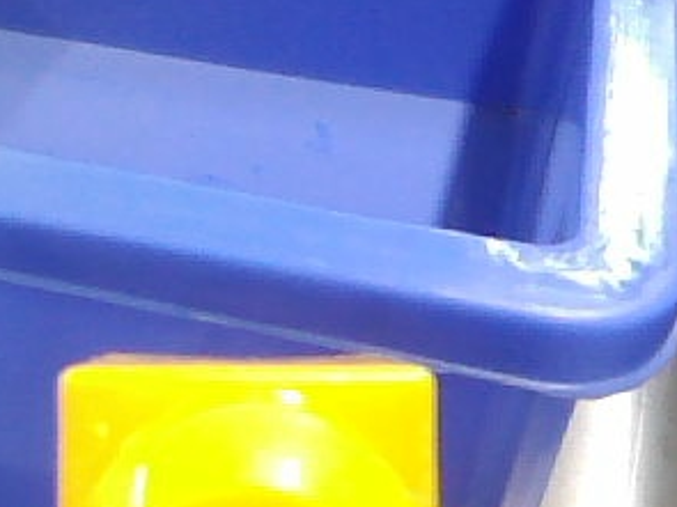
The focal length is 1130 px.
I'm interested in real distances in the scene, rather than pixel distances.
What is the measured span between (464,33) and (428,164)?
0.209 feet

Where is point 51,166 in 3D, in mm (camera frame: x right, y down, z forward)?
(-47, -14, 184)

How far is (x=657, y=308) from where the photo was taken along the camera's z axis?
0.546 ft

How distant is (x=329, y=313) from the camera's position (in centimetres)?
17.3

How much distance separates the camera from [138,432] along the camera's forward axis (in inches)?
3.53

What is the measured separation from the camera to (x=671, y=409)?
0.38 metres

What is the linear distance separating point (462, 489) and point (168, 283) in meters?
0.07

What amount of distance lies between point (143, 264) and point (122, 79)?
0.36m

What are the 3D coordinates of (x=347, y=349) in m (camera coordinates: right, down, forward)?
(0.001, 0.015, 0.175)

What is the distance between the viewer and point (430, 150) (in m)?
0.49

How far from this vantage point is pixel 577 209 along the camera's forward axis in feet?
0.62

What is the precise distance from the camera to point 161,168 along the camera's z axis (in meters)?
0.47

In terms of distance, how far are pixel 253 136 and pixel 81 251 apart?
322mm

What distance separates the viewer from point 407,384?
9.7cm

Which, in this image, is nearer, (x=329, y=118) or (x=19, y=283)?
(x=19, y=283)

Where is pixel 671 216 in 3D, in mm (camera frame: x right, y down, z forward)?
(51, -5, 181)

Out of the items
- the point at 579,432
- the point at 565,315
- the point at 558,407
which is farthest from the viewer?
the point at 579,432

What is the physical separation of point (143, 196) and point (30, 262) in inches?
0.84

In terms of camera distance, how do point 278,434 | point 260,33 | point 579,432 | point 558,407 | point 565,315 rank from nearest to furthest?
point 278,434 < point 565,315 < point 558,407 < point 579,432 < point 260,33

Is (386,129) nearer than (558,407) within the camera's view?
No

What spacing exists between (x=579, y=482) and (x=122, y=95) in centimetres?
27.5

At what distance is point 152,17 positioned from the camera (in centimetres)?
53.4

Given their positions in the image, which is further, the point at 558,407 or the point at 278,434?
the point at 558,407
